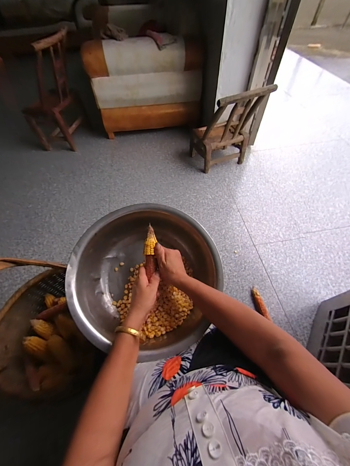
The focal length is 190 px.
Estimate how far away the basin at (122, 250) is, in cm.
49.4
